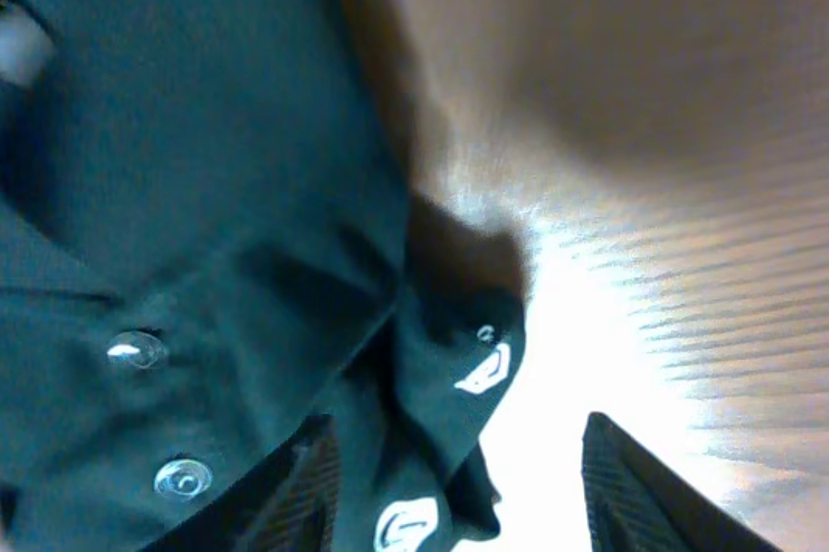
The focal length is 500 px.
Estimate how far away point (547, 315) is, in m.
0.166
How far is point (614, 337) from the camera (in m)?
0.164
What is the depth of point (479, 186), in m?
0.160
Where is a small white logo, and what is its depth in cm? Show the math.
Pixel: (490, 372)
Edges: (469, 391), (509, 354)
Size in pixels = sqrt((509 - 469)**2 + (391 - 354)**2) = 54 px
Physical size ~ 1.6 cm
Distance = focal length * physical size / size in pixels = 500 * 1.6 / 54 = 14.8 cm
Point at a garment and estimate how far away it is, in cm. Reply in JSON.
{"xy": [208, 318], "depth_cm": 13.3}
